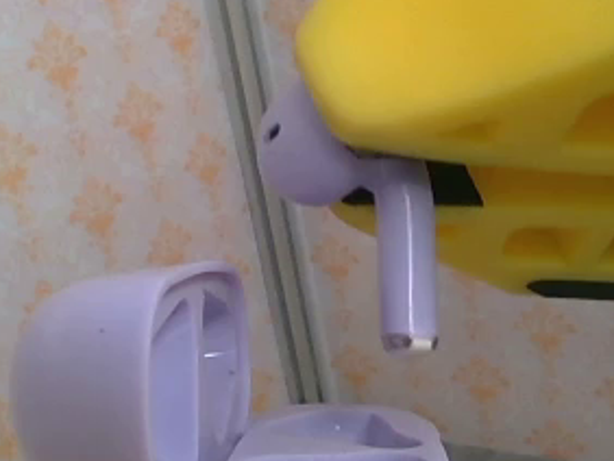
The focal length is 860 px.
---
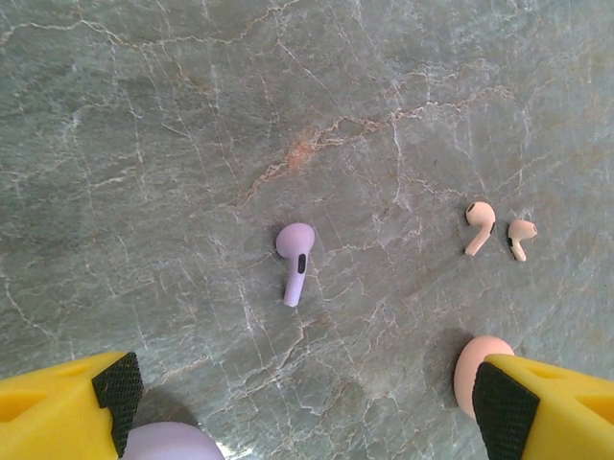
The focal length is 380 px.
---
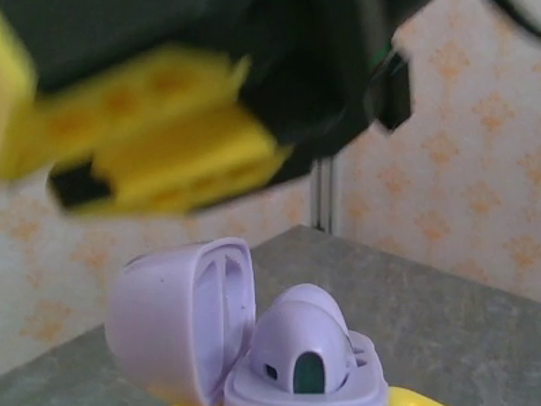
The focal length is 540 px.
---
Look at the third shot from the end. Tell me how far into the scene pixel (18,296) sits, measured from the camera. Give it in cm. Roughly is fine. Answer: Estimated at 64 centimetres.
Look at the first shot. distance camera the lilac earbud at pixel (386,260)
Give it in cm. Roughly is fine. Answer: Maybe 9 centimetres.
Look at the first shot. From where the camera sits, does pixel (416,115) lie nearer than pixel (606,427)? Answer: Yes.
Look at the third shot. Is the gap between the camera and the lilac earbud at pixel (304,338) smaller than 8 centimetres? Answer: Yes.
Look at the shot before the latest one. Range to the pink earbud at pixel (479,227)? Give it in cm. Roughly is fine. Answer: About 23 centimetres from the camera.
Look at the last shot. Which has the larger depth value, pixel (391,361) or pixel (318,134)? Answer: Pixel (391,361) lies farther out.
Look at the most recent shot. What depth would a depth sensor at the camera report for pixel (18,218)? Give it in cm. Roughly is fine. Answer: Maybe 56 centimetres.
